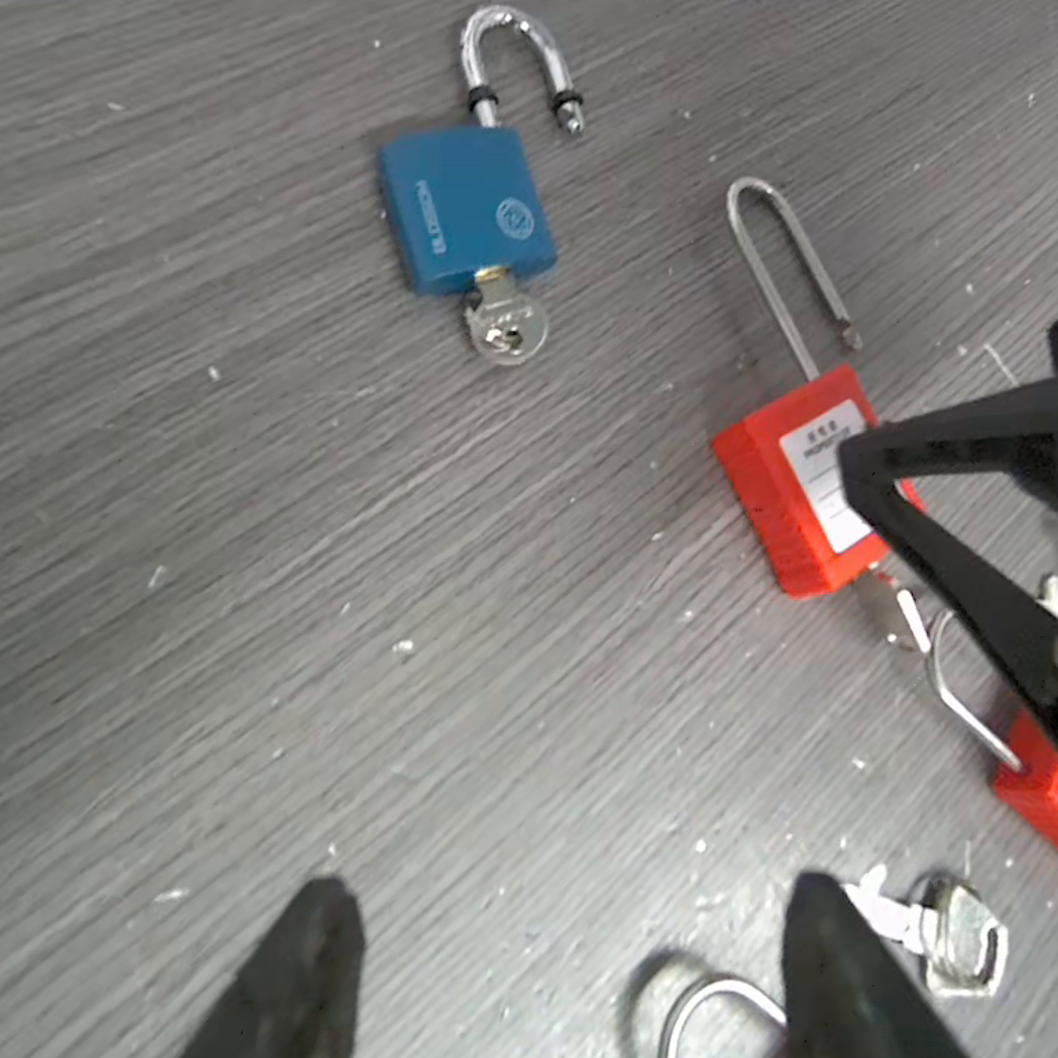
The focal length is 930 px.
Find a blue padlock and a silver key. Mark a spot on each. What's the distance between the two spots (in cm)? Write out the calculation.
Blue padlock: at (458, 186), depth ≈ 22.4 cm
Silver key: at (945, 929), depth ≈ 23.2 cm
Offset in the image plane ≈ 21.0 cm
Depth offset = 23.2 − 22.4 = 0.8 cm
Distance = √(offset in the image plane² + depth offset²) = √(21.0² + 0.8²) = 21.0 cm
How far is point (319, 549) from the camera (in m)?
0.205
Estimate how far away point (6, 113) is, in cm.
20.5
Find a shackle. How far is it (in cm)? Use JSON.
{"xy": [486, 20], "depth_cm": 24.9}
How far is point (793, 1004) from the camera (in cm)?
9.2
